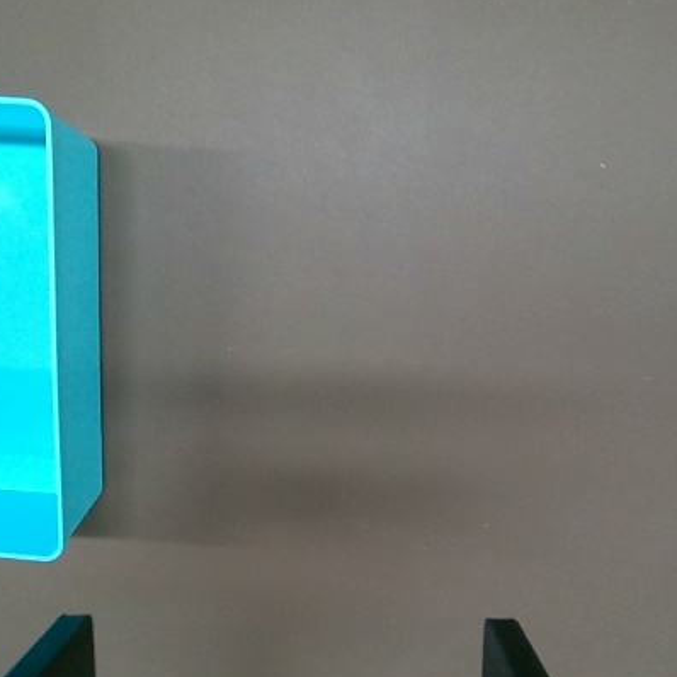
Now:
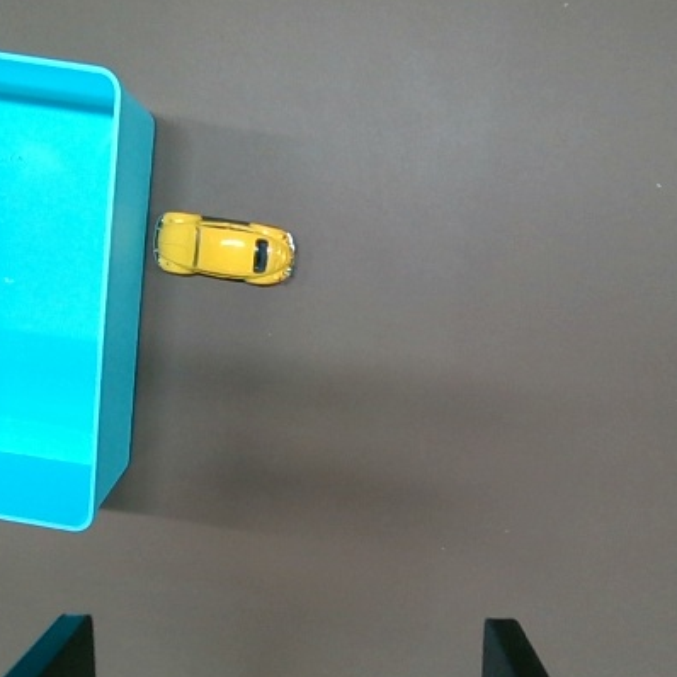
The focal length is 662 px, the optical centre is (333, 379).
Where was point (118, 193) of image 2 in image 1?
[59, 220]
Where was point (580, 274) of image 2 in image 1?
[533, 261]
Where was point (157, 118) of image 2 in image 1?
[99, 143]
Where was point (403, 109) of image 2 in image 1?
[341, 113]
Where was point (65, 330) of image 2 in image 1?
[28, 361]
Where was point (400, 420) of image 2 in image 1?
[368, 423]
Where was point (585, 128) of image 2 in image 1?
[523, 116]
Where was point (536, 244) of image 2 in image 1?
[486, 235]
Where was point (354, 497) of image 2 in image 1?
[330, 503]
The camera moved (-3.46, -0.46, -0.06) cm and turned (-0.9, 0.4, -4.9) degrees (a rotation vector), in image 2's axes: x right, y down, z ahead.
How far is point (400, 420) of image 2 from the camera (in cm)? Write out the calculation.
Same point in image 1: (368, 423)
Lens distortion: small
Without the rotation = (368, 423) rotated by (0.9, -0.4, 4.9) degrees = (360, 415)
Shift in x = 360 - 400 = -40 px
Pixels from centre = 360 - 333 = 27 px
Depth = (focal length * move right - pixels from centre * move ahead) / shift = (662 * (-3.46) - 27 * (-0.06)) / (-40) = (-2290.52 - (-1.62)) / (-40) = -2288.9 / (-40) = 57.2 cm
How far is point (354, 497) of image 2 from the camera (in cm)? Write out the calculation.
Same point in image 1: (330, 503)
Lens distortion: small
Without the rotation = (330, 503) rotated by (0.9, -0.4, 4.9) degrees = (315, 491)
Shift in x = 315 - 354 = -39 px
Pixels from centre = 315 - 333 = -18 px
Depth = (focal length * move right - pixels from centre * move ahead) / shift = (662 * (-3.46) - (-18) * (-0.06)) / (-39) = (-2290.52 - 1.08) / (-39) = -2291.6 / (-39) = 58.8 cm
